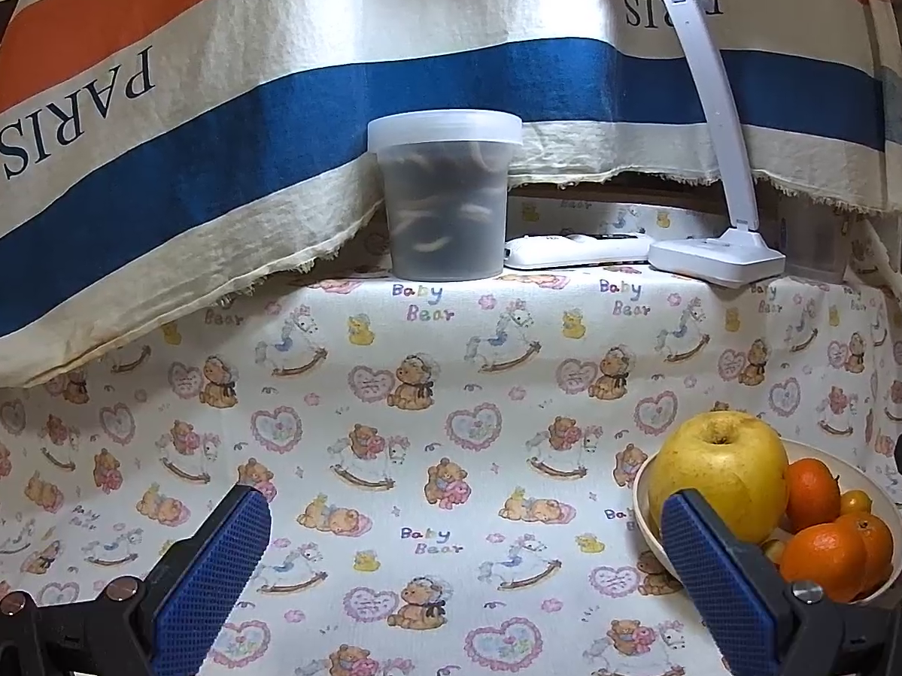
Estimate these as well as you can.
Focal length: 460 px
(1) in the image, relative to the apple, is the lidded plastic tub at (443, 192) left or right?
Options: left | right
Solution: left
(2) If the robot picked up the lit white desk lamp, which way would it have to carry it in the image to reach the apple, down or up?
Options: up | down
Solution: down
(3) Horizontal position check: is the lidded plastic tub at (443, 192) right or left of the lit white desk lamp in the image?
Options: left | right
Solution: left
(4) Quick one: is the white remote closer to the lens than the apple, or farther?
Options: farther | closer
Solution: farther
